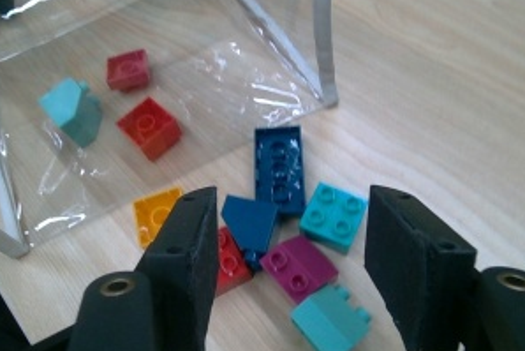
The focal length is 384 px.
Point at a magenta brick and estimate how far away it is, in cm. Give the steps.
Location: (298, 268)
Edge pixels: (279, 244), (318, 288)
Span in the image = √((318 − 279)² + (288 − 244)²) = 59 px
Real span ≈ 3.0 cm
Distance = focal length × real span / span in the image = 384 × 3.0 / 59 = 19.5 cm
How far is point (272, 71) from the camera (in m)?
0.300
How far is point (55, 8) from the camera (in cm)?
36.5
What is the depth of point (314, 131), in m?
0.272
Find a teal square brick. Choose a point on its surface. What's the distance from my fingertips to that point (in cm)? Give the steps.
Where the fingertips would meet: at (291, 211), depth ≈ 11.2 cm
Teal square brick: at (333, 215), depth ≈ 22.2 cm
Forward = object depth − fingertip depth = 22.2 − 11.2 = 11.0 cm
Right of the fingertips ≈ 3.3 cm
Down from the fingertips ≈ 0.9 cm
Distance = √(forward² + right² + down²) = √(11.0² + 3.3² + 0.9²) = 11.5 cm
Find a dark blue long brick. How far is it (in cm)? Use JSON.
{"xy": [277, 170], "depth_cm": 25.1}
